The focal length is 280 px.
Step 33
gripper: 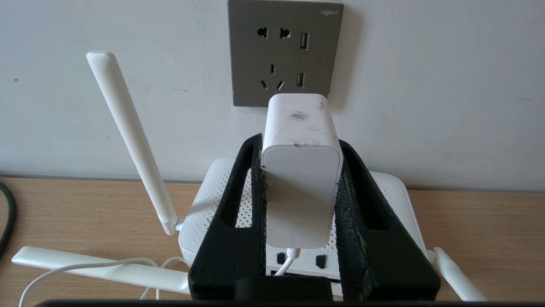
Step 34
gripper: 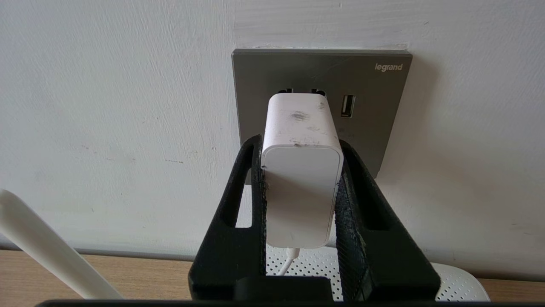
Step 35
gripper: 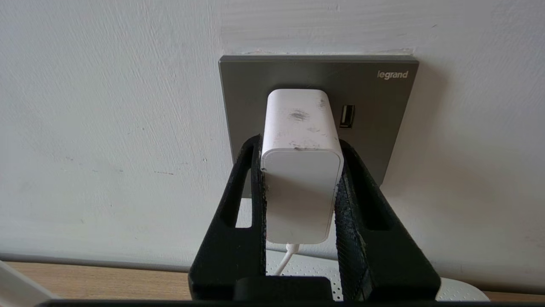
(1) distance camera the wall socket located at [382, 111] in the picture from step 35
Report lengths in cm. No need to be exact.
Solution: 13 cm
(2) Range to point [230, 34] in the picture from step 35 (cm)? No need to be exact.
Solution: 12 cm
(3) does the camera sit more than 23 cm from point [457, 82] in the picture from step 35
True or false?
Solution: False
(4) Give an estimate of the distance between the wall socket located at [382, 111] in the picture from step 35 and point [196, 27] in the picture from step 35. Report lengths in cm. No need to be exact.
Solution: 9 cm
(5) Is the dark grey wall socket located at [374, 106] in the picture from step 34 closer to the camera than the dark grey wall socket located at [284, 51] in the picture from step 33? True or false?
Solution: True
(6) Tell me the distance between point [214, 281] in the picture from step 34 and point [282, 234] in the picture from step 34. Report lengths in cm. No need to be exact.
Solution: 6 cm
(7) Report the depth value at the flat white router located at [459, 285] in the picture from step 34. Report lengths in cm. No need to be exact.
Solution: 20 cm
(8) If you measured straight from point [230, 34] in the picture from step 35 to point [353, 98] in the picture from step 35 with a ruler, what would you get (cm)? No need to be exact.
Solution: 6 cm
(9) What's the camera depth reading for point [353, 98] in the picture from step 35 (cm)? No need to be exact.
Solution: 12 cm
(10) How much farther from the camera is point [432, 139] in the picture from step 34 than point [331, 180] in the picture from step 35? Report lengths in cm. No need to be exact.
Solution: 6 cm
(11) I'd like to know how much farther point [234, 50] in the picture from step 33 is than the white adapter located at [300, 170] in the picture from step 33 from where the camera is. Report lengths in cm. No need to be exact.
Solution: 11 cm
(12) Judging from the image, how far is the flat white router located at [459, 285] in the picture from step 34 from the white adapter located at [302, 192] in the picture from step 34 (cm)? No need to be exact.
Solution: 17 cm
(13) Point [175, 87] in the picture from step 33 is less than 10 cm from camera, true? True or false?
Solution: False
